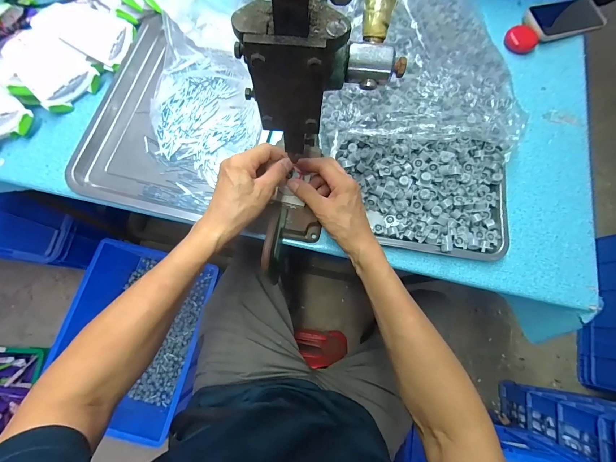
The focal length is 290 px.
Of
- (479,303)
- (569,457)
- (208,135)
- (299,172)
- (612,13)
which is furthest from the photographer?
(612,13)

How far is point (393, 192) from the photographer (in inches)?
17.50

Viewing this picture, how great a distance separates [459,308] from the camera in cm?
114.5

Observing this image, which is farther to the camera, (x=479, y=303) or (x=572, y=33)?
(x=479, y=303)

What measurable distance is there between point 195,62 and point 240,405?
0.58 metres

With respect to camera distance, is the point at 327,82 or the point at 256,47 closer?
the point at 256,47

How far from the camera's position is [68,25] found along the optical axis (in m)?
0.50

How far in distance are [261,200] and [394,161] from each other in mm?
227

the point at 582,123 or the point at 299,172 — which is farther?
the point at 582,123

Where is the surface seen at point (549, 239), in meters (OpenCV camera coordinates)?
(0.377, 0.013, 0.453)

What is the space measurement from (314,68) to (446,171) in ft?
1.01

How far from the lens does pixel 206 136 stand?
0.49 m

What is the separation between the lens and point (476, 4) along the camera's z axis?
0.56 m

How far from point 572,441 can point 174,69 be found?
1335mm

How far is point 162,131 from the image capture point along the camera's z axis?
48.2 centimetres

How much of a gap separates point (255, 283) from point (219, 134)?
0.981 feet

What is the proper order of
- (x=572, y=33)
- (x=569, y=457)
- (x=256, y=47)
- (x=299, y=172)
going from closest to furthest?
(x=256, y=47) < (x=299, y=172) < (x=572, y=33) < (x=569, y=457)

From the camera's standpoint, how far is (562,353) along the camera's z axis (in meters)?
1.07

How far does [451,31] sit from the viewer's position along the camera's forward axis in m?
0.52

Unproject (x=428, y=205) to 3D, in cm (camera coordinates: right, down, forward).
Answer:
(18.3, -3.8, 44.2)

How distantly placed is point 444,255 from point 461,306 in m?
0.85

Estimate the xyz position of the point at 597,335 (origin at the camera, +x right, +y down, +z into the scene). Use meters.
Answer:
(1.059, 0.381, 1.062)

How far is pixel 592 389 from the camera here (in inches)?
42.34
